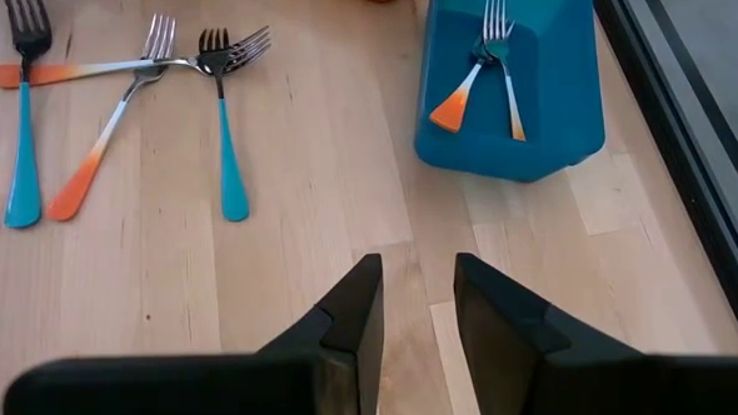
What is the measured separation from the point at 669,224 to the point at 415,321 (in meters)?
0.23

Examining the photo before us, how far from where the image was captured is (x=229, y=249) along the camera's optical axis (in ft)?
0.92

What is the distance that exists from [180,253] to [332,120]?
0.15m

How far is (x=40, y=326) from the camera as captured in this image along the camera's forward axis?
250 millimetres

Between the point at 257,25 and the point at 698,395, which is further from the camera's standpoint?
the point at 257,25

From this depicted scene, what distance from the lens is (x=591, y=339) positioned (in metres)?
0.06

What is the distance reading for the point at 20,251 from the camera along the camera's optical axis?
264 millimetres

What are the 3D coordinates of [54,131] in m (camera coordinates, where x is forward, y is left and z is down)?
(0.296, 0.226, -0.054)

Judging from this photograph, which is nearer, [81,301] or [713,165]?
[81,301]

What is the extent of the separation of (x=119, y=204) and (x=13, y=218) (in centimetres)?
6.3

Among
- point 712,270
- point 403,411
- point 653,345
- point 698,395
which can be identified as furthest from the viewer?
point 712,270

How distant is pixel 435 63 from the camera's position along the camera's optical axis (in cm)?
35.8

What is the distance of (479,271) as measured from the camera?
9.3 cm

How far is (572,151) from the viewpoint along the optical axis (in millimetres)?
267

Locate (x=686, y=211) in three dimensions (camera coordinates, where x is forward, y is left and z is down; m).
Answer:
(0.337, -0.269, 0.004)

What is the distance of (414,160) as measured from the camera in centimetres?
32.3

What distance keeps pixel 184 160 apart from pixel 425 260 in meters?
0.19

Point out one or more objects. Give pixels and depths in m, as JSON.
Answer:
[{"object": "blue tray", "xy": [517, 88], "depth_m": 0.357}]
